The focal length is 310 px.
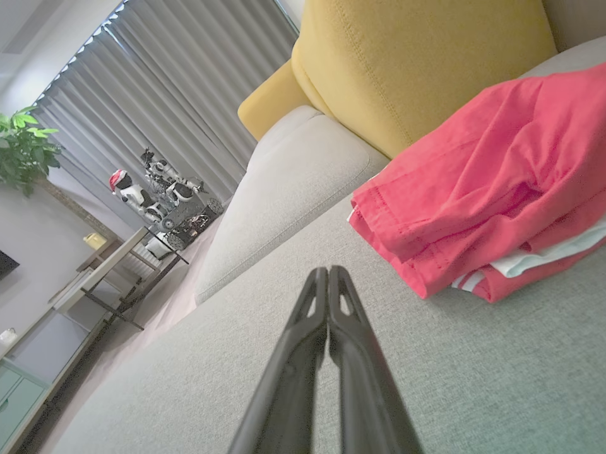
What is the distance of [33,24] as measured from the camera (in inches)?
118.81

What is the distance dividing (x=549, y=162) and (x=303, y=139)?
1044 mm

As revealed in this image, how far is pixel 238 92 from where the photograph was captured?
3.540 m

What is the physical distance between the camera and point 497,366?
0.147 meters

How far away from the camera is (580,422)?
0.112 m

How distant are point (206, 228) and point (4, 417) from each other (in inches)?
83.51

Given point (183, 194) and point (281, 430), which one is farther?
point (183, 194)

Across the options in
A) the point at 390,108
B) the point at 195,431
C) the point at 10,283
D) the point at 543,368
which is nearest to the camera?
the point at 543,368

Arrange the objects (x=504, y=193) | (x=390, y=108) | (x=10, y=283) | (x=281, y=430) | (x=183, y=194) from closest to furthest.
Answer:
(x=281, y=430)
(x=504, y=193)
(x=390, y=108)
(x=10, y=283)
(x=183, y=194)

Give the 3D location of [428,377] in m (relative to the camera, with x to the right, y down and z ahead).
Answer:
(0.071, 0.085, 0.165)

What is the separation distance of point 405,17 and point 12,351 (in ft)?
8.660

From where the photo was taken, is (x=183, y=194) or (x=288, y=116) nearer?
(x=288, y=116)

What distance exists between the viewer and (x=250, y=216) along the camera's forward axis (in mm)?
790

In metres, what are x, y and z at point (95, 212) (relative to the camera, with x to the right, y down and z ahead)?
(-2.295, -0.158, 3.609)

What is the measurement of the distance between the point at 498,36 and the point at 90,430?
0.832 m

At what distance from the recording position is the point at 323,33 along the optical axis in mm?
557

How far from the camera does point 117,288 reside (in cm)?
302.1

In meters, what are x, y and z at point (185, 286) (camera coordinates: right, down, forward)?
(-0.820, 0.420, 2.209)

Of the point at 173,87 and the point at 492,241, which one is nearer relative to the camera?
the point at 492,241

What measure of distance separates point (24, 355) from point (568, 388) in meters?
2.706

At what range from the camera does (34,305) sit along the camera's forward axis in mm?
2472

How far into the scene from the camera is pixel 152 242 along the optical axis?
11.834 feet

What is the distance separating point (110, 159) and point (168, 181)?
0.835m
